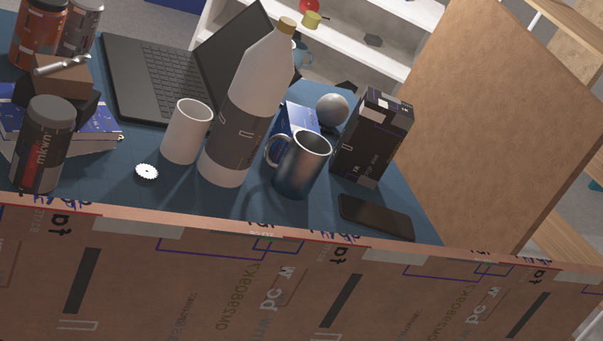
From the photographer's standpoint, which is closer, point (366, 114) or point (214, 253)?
point (214, 253)

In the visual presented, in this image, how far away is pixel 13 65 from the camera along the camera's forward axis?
1329mm

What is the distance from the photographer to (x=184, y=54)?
1.603 meters

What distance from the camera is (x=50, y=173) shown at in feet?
3.519

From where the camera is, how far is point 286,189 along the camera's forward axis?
4.416ft

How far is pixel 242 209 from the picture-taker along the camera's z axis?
127.1cm

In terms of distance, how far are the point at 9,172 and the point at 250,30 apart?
636mm

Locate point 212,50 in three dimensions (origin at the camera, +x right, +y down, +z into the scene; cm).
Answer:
(-18.8, -25.4, 158.6)

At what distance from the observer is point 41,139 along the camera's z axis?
1029 millimetres

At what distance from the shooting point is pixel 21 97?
1147mm

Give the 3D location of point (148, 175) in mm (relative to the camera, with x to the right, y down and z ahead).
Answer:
(-249, 9, 1222)

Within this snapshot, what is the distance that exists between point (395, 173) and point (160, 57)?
550 mm

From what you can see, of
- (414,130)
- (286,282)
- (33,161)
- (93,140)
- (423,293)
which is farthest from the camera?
(414,130)

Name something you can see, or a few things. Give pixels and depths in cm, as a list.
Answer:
- jar (42, 144): 103.4 cm
- box (62, 79): 112.4 cm
- ball (332, 110): 159.3 cm

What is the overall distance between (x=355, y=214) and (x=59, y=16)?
2.070ft

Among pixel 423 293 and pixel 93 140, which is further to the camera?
pixel 93 140

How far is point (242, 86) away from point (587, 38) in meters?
1.245

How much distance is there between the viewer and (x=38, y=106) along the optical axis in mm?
1029
